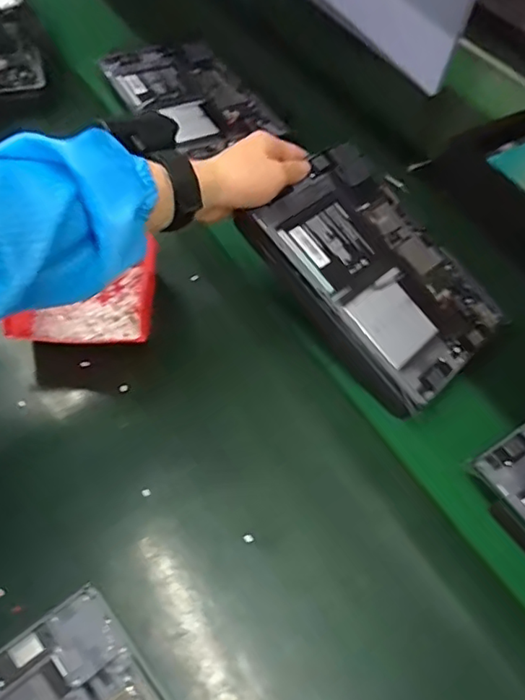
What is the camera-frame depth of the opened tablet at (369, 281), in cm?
54.4
